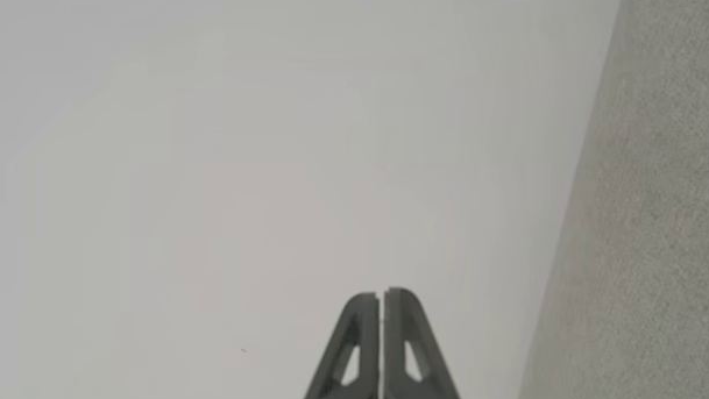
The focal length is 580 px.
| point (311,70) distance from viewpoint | 0.561 metres |
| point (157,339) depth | 0.687 metres |
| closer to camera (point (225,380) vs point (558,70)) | point (558,70) |
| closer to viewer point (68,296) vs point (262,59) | point (262,59) |
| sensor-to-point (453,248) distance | 0.654 metres |
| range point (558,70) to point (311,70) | 0.244 metres |
